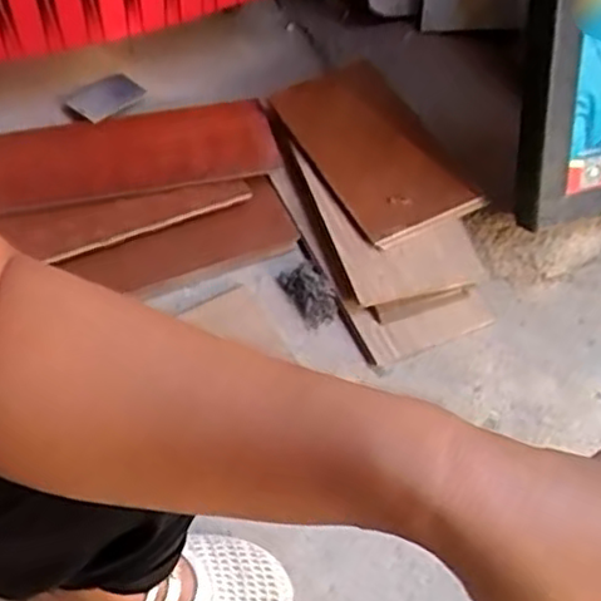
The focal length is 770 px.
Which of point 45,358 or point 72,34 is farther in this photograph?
point 72,34

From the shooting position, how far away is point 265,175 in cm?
104.1

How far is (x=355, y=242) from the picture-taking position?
3.219ft

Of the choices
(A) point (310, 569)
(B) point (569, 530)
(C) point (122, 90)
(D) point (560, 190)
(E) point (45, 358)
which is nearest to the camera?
(B) point (569, 530)

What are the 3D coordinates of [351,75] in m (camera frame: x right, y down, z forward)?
(0.073, -0.326, 1.134)

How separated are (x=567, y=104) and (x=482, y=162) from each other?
13.9 cm

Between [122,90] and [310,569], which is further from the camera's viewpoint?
[122,90]

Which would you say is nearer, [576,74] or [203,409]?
[203,409]

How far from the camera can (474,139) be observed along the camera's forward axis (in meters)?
1.038

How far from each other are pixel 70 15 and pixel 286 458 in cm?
86.4

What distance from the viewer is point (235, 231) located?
1.026 meters

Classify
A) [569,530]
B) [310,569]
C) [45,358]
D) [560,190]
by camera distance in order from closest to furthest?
1. [569,530]
2. [45,358]
3. [310,569]
4. [560,190]

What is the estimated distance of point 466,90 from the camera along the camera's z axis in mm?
1079

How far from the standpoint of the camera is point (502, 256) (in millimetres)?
1016

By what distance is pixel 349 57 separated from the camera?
1148 mm

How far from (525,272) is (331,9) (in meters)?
0.526

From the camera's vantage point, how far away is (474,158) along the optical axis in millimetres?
1029

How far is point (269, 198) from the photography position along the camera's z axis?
1031mm

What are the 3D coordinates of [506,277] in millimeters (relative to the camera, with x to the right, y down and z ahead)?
(263, -29, 1019)

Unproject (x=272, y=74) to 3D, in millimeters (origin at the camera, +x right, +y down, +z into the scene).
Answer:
(-43, -339, 1165)

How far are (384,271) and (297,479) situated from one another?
0.723 m

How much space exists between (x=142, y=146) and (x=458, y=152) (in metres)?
0.439

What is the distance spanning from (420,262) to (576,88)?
261 millimetres
